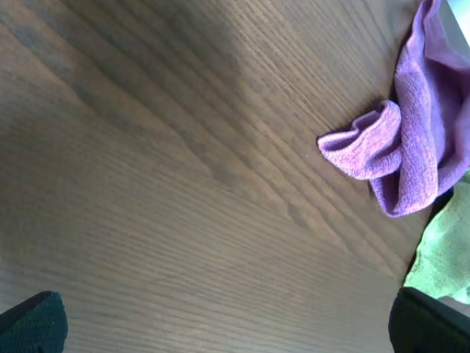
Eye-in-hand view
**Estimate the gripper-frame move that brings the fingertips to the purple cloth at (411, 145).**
0.180 m to the right, 0.045 m down and 0.245 m forward.

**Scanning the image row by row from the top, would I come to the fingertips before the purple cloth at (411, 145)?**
No.

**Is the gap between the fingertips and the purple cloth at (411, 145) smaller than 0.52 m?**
Yes.

